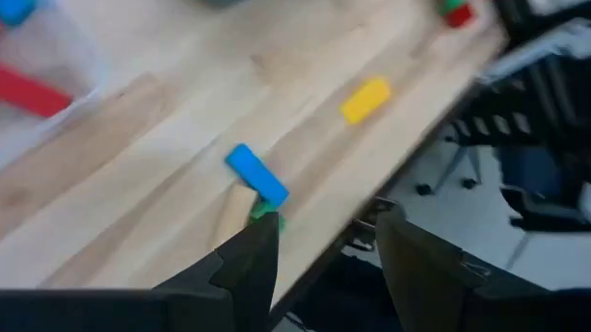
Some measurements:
Find the distance between point (443, 271) and the camera.
1: 6 centimeters
2: 4 centimeters
3: 14 centimeters
4: 9 centimeters
1
How far off is point (307, 198) from point (193, 87)?
1: 36 centimeters
2: 8 centimeters
3: 74 centimeters
4: 17 centimeters
4
What's the camera's distance to point (193, 87)?
1: 31 centimeters
2: 15 centimeters
3: 130 centimeters
4: 63 centimeters
1
Is point (113, 57) less than 14 centimeters away from where the picture was taken?
1: Yes
2: No
2
Say how far point (443, 271) is from point (533, 245).
1: 491 centimeters
2: 262 centimeters
3: 919 centimeters
2
